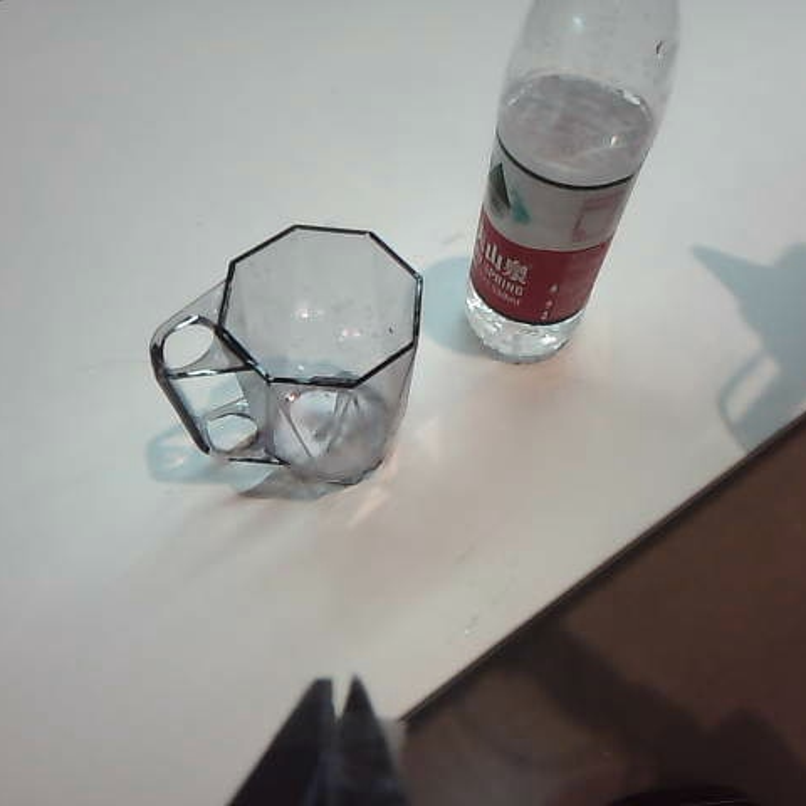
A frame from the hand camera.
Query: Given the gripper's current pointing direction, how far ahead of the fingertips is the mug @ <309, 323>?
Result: 26.2 cm.
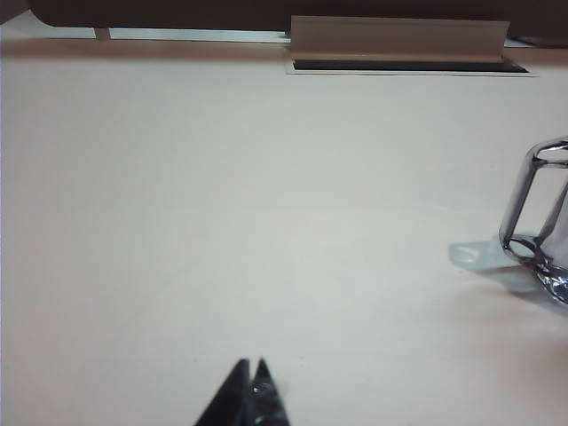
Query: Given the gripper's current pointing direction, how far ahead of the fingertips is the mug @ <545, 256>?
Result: 16.0 cm.
